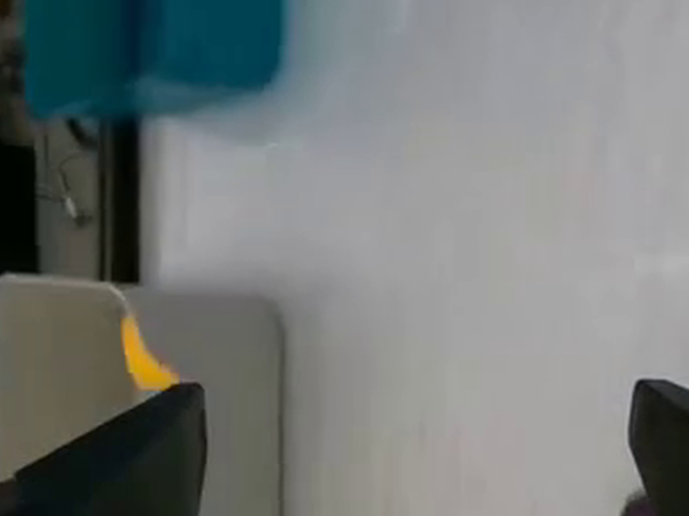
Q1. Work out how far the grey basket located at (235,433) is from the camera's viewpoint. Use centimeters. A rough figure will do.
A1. 32 centimeters

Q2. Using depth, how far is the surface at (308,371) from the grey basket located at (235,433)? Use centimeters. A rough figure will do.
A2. 4 centimeters

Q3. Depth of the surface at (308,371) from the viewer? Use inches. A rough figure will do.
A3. 13 inches

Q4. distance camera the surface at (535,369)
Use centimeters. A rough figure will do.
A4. 26 centimeters

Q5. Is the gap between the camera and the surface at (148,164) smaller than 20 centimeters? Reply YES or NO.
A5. NO

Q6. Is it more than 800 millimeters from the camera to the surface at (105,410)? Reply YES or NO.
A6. NO

